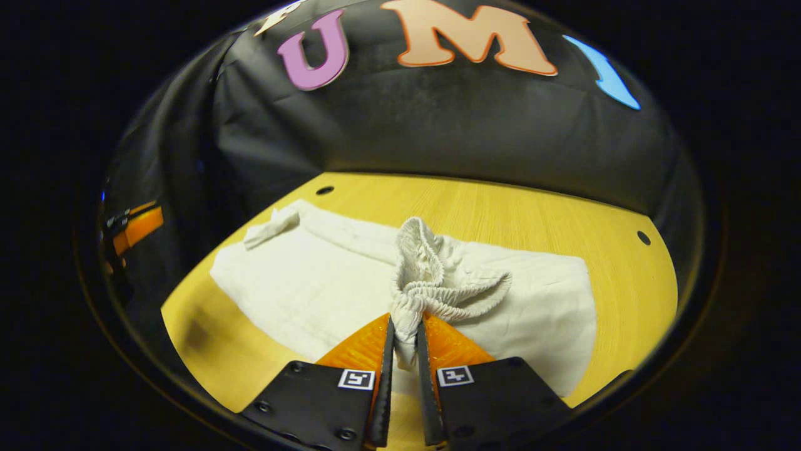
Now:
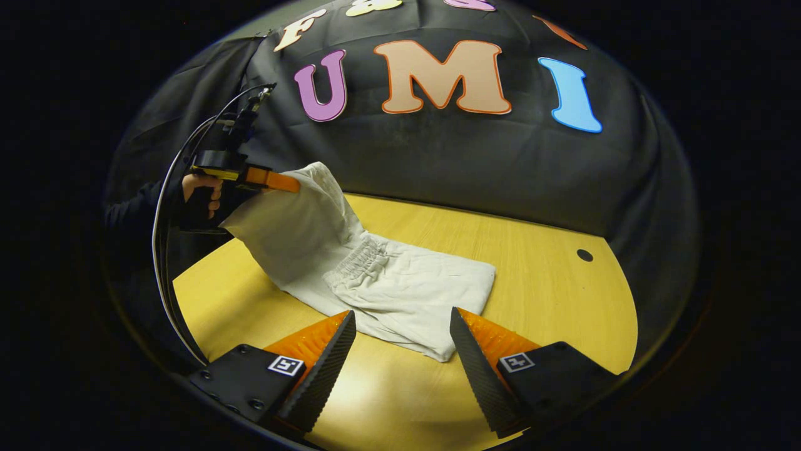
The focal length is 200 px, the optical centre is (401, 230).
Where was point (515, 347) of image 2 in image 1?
on the gripper
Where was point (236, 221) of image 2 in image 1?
moved
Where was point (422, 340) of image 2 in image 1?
out of view
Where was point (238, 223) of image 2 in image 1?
moved
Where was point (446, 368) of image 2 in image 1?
out of view
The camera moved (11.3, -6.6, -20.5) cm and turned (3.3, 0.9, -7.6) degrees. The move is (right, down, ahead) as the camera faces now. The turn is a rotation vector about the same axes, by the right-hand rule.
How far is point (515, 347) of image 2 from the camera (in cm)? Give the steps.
Match in image 1: it moves with the camera, so can't triangulate
Estimated depth ~ 7.9 cm
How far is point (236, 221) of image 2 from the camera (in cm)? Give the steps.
Match in image 1: it moved, so can't triangulate
Estimated depth ~ 22.9 cm
